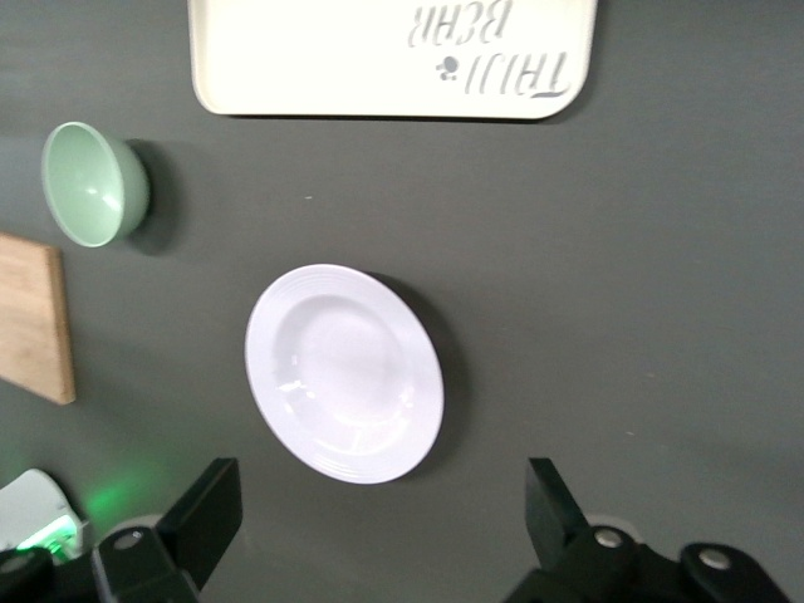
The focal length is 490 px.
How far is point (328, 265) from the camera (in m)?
0.434
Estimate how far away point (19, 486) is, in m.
0.784
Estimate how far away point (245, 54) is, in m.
0.462
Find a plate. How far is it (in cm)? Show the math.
Location: (344, 371)
Edge pixels: (292, 270), (396, 477)
Apparent span = sqrt((396 - 292)**2 + (477 - 270)**2) = 232 px
True span ~ 21.6 cm
Distance from the camera = focal length * true span / apparent span = 490 * 21.6 / 232 = 45.6 cm
